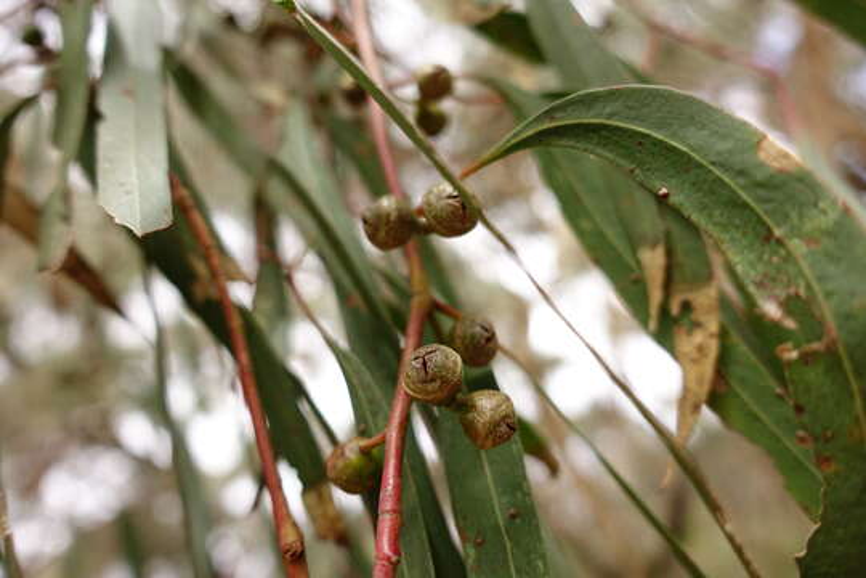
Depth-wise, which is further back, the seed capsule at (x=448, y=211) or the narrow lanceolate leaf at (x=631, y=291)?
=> narrow lanceolate leaf
